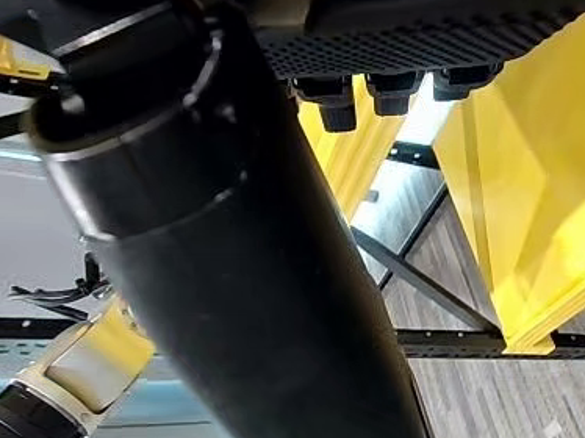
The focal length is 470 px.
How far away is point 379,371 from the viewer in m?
0.072

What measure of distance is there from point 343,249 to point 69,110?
0.037 m

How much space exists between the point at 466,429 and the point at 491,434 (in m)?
0.091

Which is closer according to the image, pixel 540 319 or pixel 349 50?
pixel 349 50

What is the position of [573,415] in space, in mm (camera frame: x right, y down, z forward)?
(474, 332, 741)

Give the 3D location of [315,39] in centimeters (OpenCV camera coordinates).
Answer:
(0.3, -2.4, 6.6)

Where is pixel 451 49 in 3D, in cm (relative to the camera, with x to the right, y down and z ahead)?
(2.4, -2.6, 7.0)

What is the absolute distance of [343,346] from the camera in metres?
0.067

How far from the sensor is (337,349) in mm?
66

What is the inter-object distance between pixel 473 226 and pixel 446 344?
0.166 m

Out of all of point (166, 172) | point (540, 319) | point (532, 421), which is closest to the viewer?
point (166, 172)

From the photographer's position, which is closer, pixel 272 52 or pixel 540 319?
pixel 272 52

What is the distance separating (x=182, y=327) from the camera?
62mm

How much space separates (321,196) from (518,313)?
515 mm

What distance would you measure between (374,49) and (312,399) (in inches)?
2.07

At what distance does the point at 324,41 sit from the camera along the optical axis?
6.7cm

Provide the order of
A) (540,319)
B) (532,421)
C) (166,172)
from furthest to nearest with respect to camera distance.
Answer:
(532,421), (540,319), (166,172)

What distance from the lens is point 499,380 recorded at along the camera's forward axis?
928 millimetres

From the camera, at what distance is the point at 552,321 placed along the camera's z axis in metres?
0.466

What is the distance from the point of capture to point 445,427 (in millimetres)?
1093

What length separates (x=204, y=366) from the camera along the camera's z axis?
0.065 m

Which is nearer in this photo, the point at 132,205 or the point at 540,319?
the point at 132,205

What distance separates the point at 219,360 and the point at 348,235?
25 millimetres
